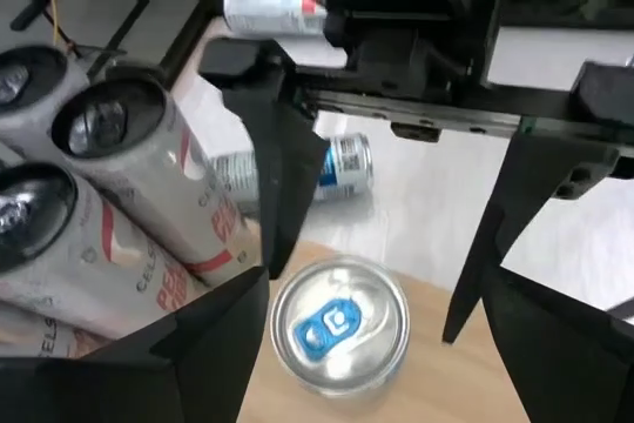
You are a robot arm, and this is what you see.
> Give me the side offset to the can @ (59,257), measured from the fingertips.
The side-to-side move that centers the gripper on the can @ (59,257) is 11.8 centimetres to the left.
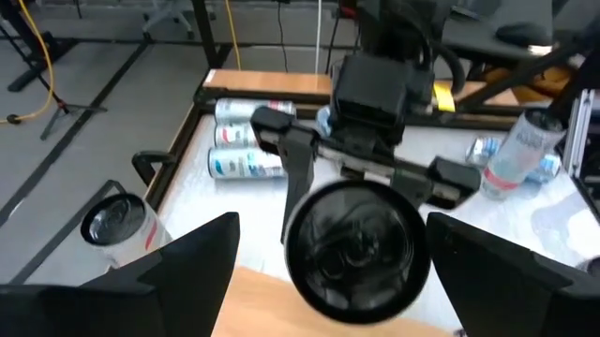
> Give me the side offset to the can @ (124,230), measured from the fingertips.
The side-to-side move that centers the gripper on the can @ (124,230) is 16.4 centimetres to the left.
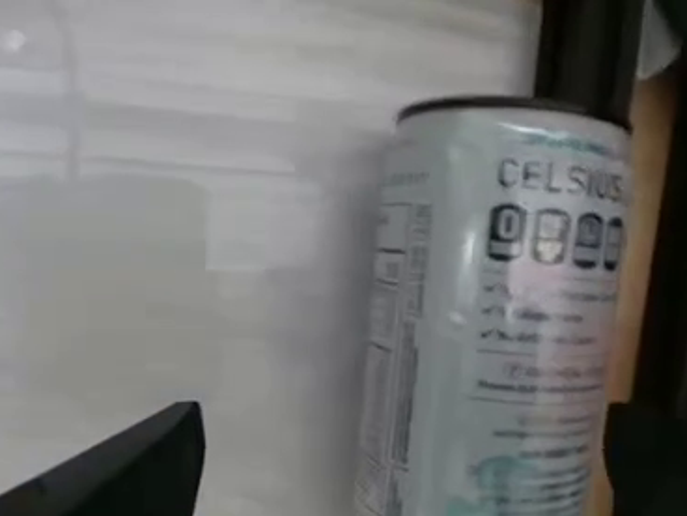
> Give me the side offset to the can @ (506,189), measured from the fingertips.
The side-to-side move that centers the gripper on the can @ (506,189) is 2.0 centimetres to the right.
